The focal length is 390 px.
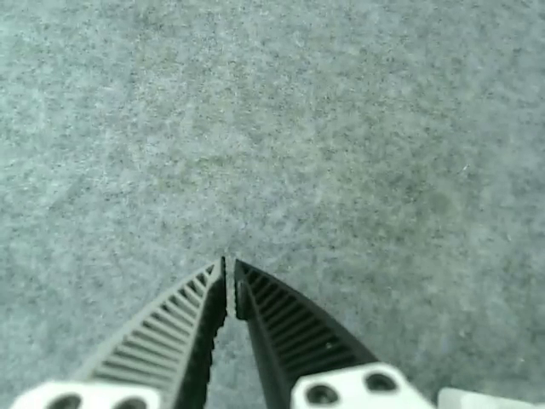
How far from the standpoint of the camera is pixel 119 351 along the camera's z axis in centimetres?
8.3

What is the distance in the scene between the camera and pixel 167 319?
0.091m

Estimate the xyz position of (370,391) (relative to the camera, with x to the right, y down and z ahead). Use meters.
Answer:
(0.020, 0.035, 0.073)

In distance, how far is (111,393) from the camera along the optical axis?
0.068 metres

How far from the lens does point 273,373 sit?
7.9cm

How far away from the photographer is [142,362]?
8.0cm

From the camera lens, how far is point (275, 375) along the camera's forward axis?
0.254 ft

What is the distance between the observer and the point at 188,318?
0.093 m

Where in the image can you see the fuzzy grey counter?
(341,128)

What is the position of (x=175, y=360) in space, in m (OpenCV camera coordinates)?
(-0.019, 0.033, 0.080)

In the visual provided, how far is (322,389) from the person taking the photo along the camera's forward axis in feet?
0.224
